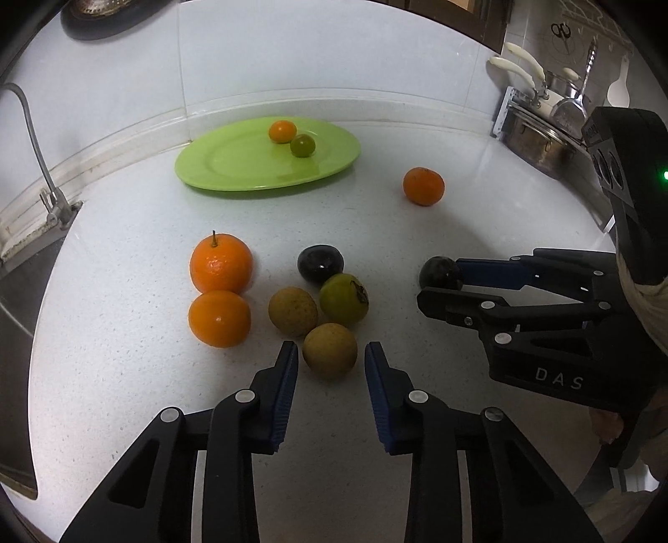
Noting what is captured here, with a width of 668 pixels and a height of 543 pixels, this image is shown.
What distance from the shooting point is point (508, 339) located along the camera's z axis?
0.252 ft

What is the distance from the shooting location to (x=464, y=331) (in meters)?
0.15

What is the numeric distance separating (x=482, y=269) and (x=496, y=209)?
16.8 centimetres

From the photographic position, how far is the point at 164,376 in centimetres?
11.7

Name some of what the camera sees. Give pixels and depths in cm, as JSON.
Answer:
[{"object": "dry calyx", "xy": [360, 290], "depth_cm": 13.4}, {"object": "dull tan-brown fruit", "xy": [330, 350], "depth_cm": 11.6}]

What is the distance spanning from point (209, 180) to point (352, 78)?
320mm

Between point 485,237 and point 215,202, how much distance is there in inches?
10.26

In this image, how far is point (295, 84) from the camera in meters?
0.32

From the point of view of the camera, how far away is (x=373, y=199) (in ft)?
0.76

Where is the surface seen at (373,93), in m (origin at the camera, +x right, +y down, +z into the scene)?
(0.077, -0.343, 0.368)

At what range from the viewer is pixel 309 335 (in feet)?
0.40

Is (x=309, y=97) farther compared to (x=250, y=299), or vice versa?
(x=309, y=97)

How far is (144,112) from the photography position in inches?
9.50

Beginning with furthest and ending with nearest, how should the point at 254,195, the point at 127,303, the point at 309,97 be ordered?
the point at 309,97 → the point at 254,195 → the point at 127,303

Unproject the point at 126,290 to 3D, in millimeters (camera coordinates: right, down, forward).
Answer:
(-153, 5, 147)

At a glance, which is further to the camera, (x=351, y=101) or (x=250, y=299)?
(x=351, y=101)

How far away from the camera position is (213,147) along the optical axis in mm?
270

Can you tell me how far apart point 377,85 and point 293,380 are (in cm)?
48.3
